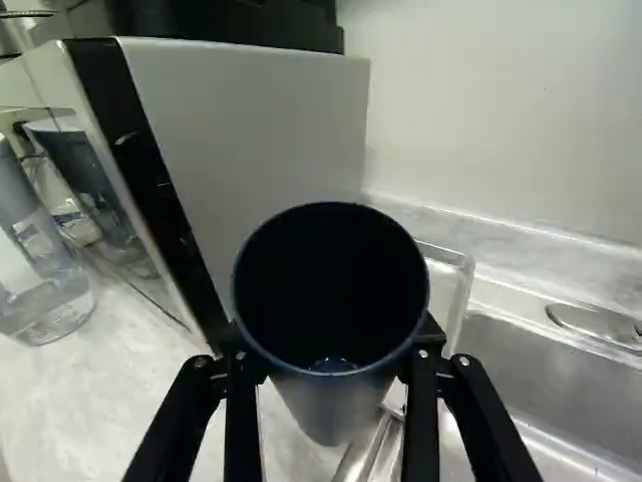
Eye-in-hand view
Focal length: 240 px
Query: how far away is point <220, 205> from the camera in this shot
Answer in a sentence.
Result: Point <220, 205> has a depth from the camera of 19.2 cm.
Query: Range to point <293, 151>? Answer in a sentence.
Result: The camera is separated from point <293, 151> by 24.8 cm.
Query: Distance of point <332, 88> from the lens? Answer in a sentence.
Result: In camera coordinates, point <332, 88> has a depth of 27.6 cm.
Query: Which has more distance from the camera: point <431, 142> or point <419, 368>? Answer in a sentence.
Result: Of point <419, 368> and point <431, 142>, the camera is farther from point <431, 142>.
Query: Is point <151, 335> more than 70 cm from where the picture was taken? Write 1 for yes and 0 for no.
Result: 0
